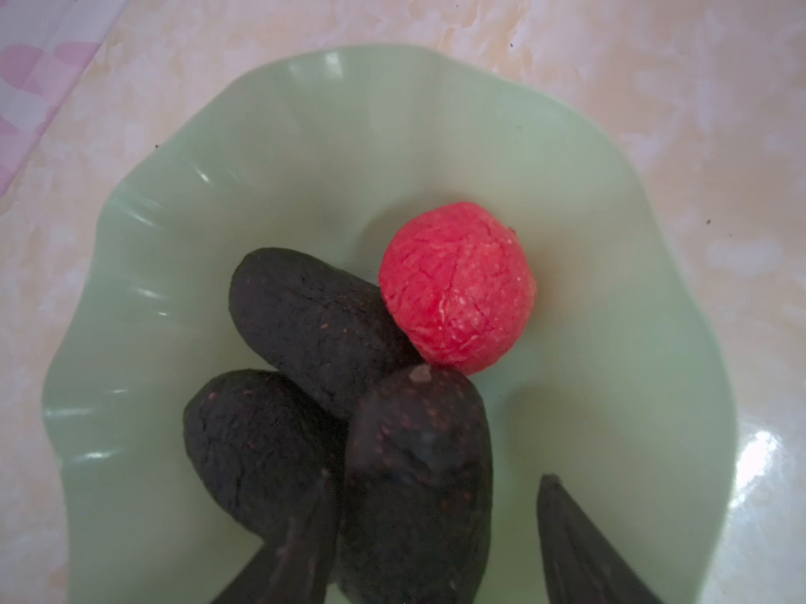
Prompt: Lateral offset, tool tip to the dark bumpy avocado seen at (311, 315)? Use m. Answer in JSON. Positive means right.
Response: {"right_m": -0.044}

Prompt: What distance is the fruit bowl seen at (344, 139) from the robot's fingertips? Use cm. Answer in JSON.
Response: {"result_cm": 12.0}

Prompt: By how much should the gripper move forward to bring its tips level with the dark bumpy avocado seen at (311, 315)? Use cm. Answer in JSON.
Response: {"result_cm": 4.6}

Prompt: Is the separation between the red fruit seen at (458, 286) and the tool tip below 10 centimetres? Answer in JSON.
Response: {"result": true}

